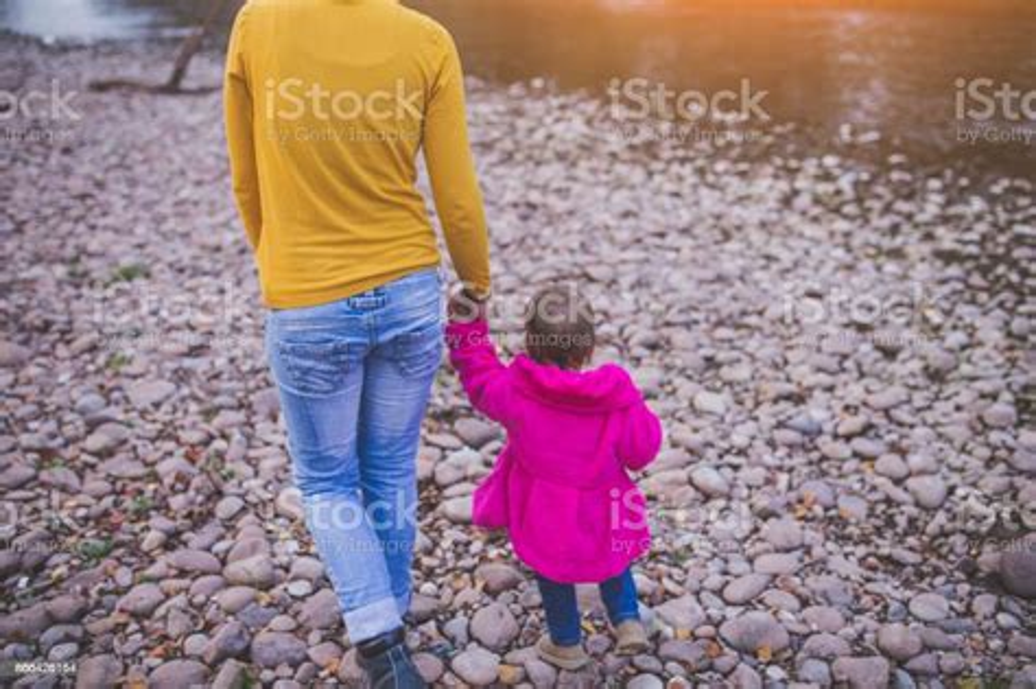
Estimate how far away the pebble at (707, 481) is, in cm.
487.5
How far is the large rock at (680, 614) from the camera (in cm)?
394.3
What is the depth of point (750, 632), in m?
3.828
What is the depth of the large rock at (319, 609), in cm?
391.0
